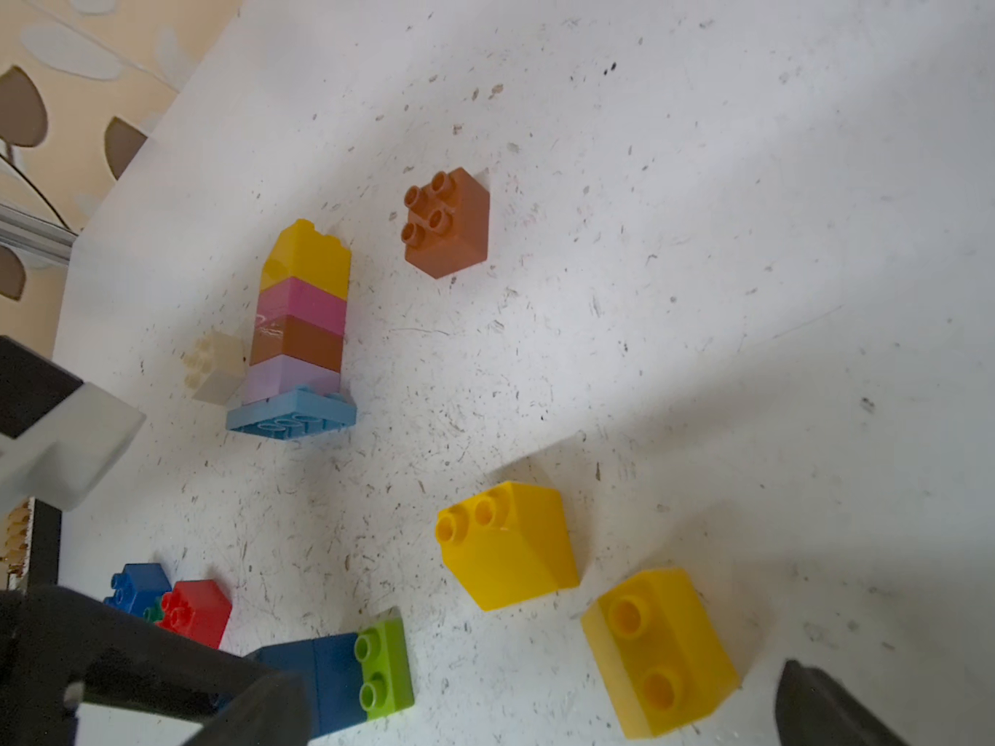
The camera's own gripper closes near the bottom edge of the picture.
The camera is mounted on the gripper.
**How far would the fingers have to move in a straight line to touch the yellow lego brick located at column 504, row 541? No need to be exact. Don't use digits.**
Six centimetres.

